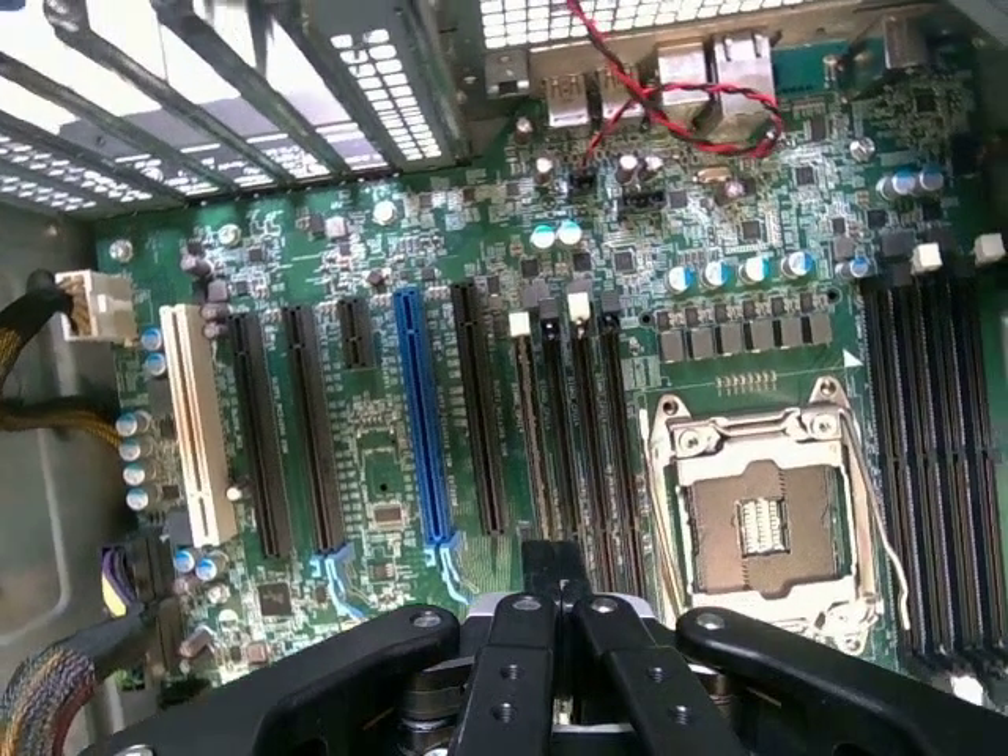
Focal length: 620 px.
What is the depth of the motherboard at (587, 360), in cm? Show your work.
Real span ≈ 28.0 cm
Opposite edges: (116, 372), (885, 354)
Span in pixels = √((885 − 116)² + (372 − 354)²) = 769 px
Distance = focal length × real span ÷ span in pixels = 620 × 28.0 ÷ 769 = 22.6 cm
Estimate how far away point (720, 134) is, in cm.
20.9
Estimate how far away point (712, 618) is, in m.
0.11
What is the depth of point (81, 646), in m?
0.17
